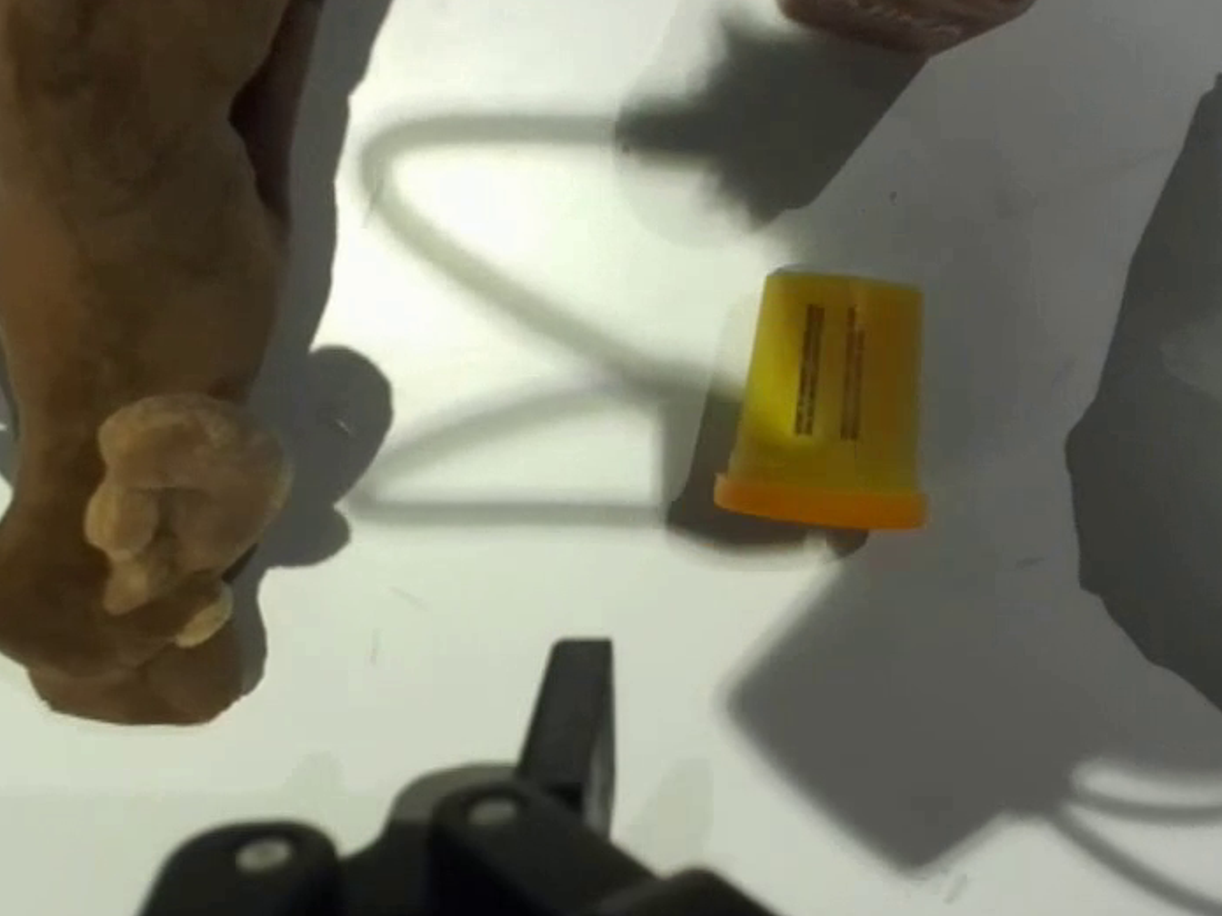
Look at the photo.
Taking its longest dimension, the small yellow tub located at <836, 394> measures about 5.9cm.
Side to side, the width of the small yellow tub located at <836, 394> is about 4.2cm.
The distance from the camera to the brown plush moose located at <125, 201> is 23.1cm.
